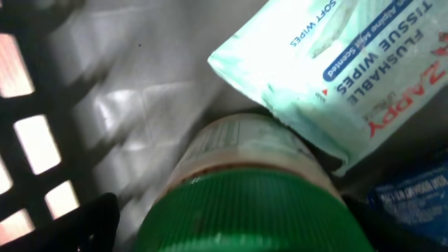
Query: Pulling a string tight with the green-lidded jar at (244, 203) as the anchor and the blue packet at (413, 199) as the far end, which way does it stretch in the image, right or left?
Result: right
Query: If sunlight bounced off a mirror at the blue packet at (413, 199) and landed on the green-lidded jar at (244, 203), which way in the frame would the reflected light travel, left or right?
Result: left
Query: If the camera's far clipping plane were pulled steadily inward, which of the green-lidded jar at (244, 203) or the blue packet at (413, 199) would get clipped first?
Result: the blue packet
Query: A robot ignoring depth compares the image sizes of the blue packet at (413, 199) and the green-lidded jar at (244, 203). Would it overestimate or underestimate the true size of the blue packet at (413, 199) relative to the green-lidded jar at (244, 203)?
Result: underestimate
